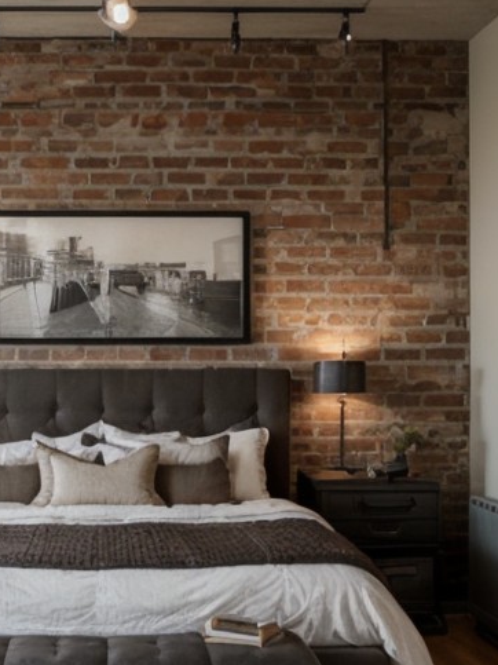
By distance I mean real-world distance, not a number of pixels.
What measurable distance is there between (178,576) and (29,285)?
9.07ft

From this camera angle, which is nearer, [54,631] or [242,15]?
[54,631]

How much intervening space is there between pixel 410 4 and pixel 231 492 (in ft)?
9.49

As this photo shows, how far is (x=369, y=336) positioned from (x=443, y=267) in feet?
2.10

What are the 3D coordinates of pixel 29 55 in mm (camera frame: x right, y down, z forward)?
(-1350, -1696, 6188)

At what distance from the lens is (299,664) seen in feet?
11.6

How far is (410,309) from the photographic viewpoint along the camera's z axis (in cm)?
635

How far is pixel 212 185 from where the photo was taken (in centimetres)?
626

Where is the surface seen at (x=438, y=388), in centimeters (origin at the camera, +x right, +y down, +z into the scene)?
(118, 36, 635)

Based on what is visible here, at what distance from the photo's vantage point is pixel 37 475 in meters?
5.32

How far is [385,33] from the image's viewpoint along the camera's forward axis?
20.5 feet

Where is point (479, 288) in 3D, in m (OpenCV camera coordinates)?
(1.40, -0.27, 6.23)

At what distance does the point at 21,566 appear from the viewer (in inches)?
153

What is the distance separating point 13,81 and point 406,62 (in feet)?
8.04

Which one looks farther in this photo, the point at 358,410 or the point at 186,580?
the point at 358,410

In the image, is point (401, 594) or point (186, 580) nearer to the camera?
point (186, 580)

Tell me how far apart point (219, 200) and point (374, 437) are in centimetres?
176

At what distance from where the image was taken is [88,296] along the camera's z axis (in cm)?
615

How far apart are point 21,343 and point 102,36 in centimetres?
193

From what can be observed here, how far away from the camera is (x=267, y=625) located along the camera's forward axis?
3.68 meters

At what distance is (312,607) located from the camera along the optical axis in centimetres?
385
